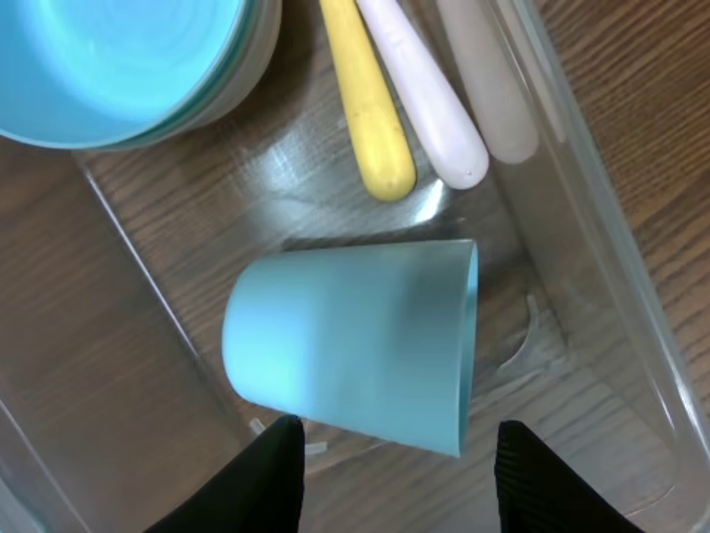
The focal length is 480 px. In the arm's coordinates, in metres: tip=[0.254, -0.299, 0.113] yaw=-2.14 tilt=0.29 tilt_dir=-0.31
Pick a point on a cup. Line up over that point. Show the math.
Cup: pixel (311, 302)
Where the gripper would land: (410, 367)
Offset right in the picture ≈ -0.033 m
Offset up in the picture ≈ 0.012 m
Picture right, in the arm's axes = (cos(yaw), sin(yaw)) = (cos(-2.14), sin(-2.14)) = (-0.539, -0.842)
Picture up, in the arm's axes = (-sin(yaw), cos(yaw)) = (0.842, -0.539)
Move = offset right × picture right + offset up × picture up = -0.033 × (-0.539, -0.842) + 0.012 × (0.842, -0.539) = (0.028, 0.021) m
Target = tip + move = (0.254, -0.299) + (0.028, 0.021) = (0.282, -0.278) m
Distance to move = √(0.028² + 0.021²) = 0.035 m
Lined up to begin with (within 0.02 m)? 0.035 ≥ 0.02, so no
